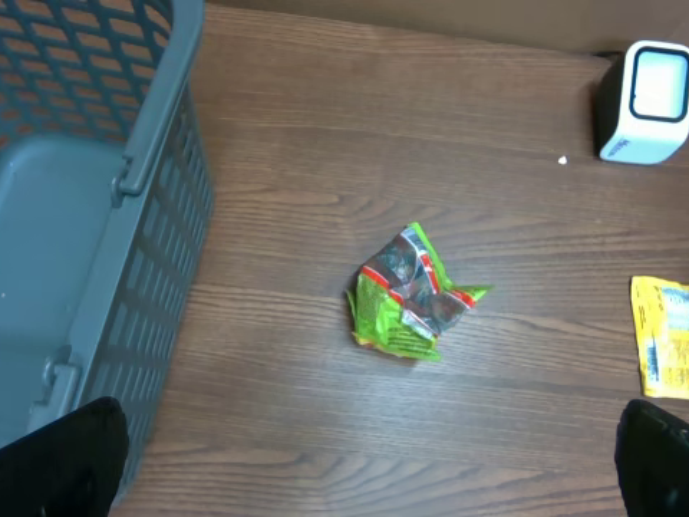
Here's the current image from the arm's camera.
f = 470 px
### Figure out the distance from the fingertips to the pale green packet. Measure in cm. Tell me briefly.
My estimate: 39.1 centimeters.

